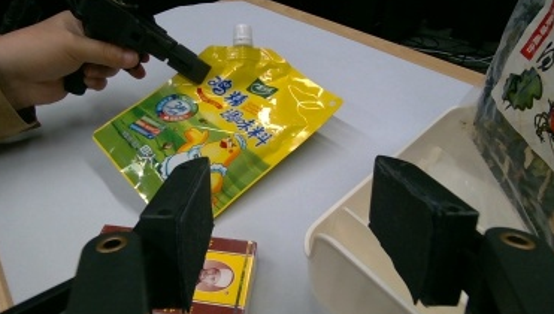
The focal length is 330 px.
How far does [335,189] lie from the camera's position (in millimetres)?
295

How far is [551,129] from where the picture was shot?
7.47 inches

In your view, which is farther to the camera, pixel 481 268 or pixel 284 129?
pixel 284 129

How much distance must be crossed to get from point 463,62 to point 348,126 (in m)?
1.732

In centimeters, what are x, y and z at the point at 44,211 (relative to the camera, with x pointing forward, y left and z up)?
(27.6, 20.7, -4.8)

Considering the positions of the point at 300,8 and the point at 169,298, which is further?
the point at 300,8

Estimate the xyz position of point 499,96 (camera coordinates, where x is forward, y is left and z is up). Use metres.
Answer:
(0.236, -0.158, 0.043)

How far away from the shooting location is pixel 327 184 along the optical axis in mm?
299

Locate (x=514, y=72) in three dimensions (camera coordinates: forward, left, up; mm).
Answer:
(224, -159, 57)

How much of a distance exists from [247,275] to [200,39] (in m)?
0.421

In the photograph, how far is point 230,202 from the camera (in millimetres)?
278

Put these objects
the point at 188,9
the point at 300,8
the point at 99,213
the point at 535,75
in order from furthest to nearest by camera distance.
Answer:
the point at 300,8
the point at 188,9
the point at 99,213
the point at 535,75

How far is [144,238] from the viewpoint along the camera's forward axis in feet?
0.224

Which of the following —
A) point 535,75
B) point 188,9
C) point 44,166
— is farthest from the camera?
point 188,9

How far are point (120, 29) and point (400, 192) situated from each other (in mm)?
292

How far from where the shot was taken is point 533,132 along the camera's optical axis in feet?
0.663

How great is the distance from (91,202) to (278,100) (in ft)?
0.650

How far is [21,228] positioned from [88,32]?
183 millimetres

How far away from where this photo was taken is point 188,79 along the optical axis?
0.335 meters

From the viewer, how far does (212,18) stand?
0.578 m

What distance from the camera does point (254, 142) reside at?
0.302 metres

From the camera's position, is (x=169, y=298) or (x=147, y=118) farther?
(x=147, y=118)

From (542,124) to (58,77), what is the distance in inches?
15.42
